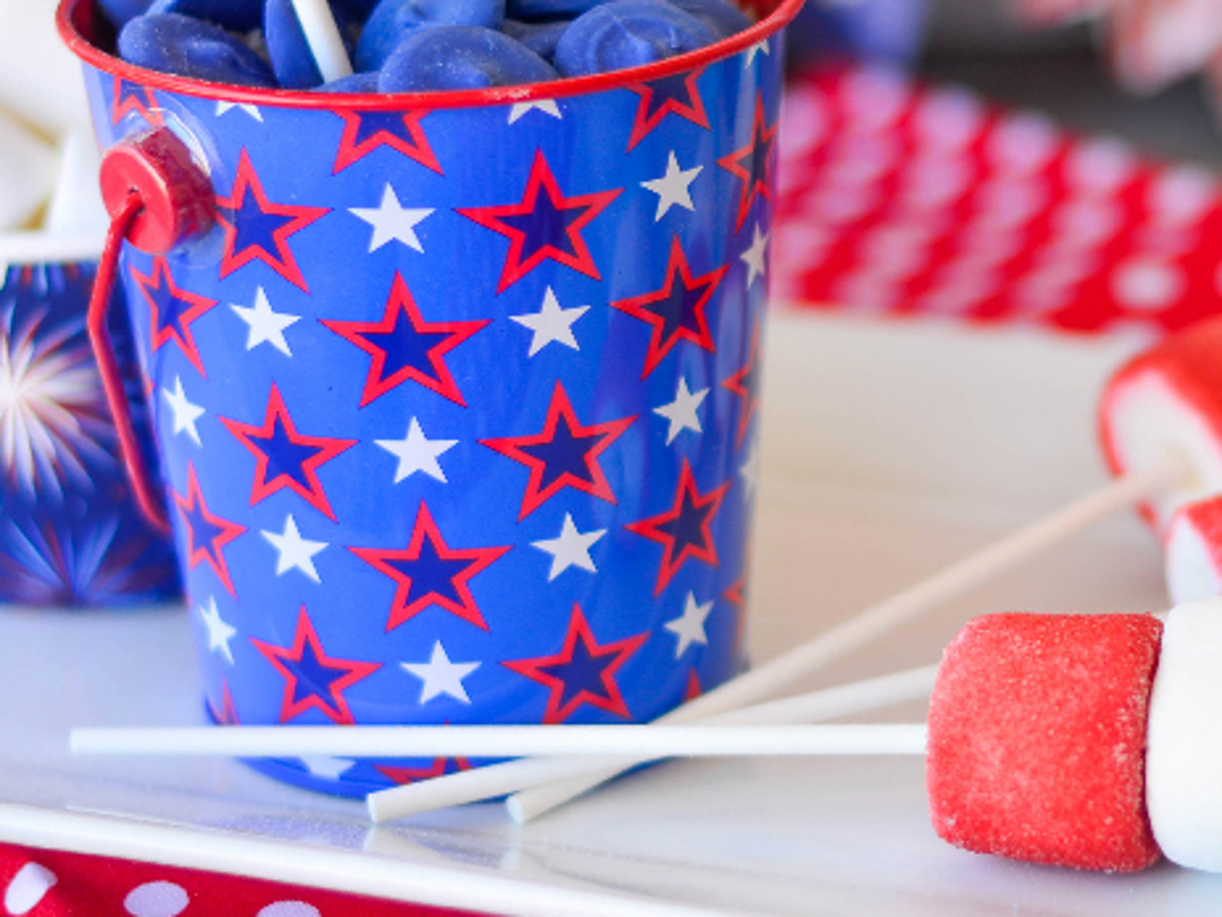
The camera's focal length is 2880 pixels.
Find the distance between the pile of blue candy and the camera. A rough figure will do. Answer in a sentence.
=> The pile of blue candy sits 0.30 metres from the camera.
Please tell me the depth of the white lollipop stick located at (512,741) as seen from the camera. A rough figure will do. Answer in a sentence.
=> As far as I can tell, the white lollipop stick located at (512,741) is 0.31 metres from the camera.
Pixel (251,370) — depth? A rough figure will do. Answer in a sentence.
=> Measured from the camera, pixel (251,370) is 0.30 metres away.
